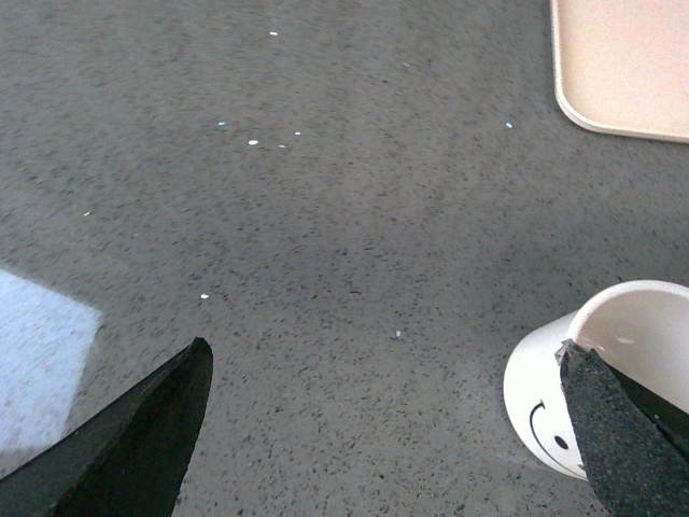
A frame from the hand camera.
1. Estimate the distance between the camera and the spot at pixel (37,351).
25.6 centimetres
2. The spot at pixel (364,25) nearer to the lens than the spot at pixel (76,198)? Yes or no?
no
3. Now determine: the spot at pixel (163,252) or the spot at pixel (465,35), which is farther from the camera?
the spot at pixel (465,35)
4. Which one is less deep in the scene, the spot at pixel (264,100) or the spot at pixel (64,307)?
the spot at pixel (64,307)
